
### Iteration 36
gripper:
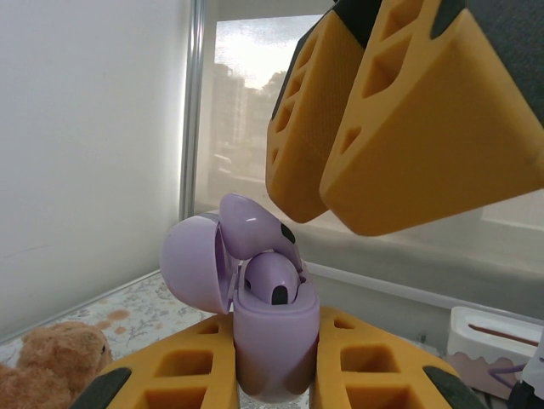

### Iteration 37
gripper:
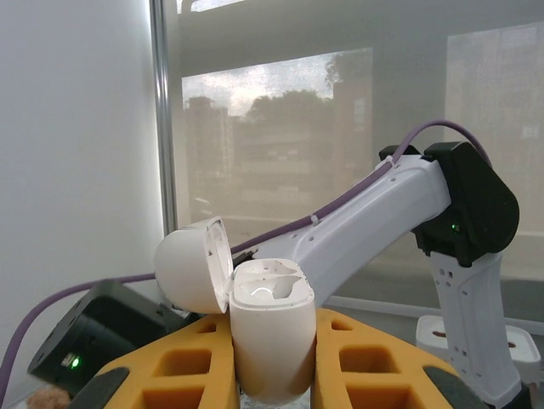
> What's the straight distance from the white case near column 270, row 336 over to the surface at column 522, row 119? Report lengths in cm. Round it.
83 centimeters
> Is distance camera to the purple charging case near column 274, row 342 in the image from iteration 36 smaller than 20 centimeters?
yep
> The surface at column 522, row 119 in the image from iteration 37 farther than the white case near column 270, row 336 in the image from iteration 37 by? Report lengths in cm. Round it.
61 centimeters
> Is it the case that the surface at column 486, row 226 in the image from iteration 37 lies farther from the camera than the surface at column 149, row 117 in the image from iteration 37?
nope
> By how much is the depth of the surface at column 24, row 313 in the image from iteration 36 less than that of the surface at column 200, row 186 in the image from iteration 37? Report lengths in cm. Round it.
38 centimeters
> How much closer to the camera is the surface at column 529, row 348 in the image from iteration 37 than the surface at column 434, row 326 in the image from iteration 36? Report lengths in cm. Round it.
20 centimeters
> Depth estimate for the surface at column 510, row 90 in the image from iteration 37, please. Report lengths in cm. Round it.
69 centimeters
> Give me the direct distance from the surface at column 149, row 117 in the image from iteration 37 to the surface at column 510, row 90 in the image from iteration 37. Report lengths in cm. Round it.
88 centimeters
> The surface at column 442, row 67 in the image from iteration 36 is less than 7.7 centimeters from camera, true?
yep
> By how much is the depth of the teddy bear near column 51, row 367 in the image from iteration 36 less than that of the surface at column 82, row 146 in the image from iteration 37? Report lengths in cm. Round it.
37 centimeters
